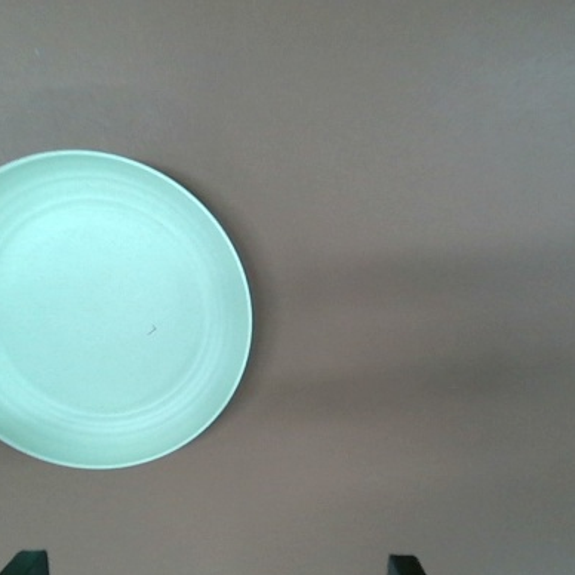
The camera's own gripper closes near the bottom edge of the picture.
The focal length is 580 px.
For the green plate at (88,304), what's the left/right correction for the gripper? (Unit: millimeters)
left by 113 mm
What distance along the pointing axis separates the jaws from the green plate at (88,304)? (Unit: millimeters)
263 mm
Say whether I should move up or down, in my camera's view, to point at the green plate at (88,304).
up
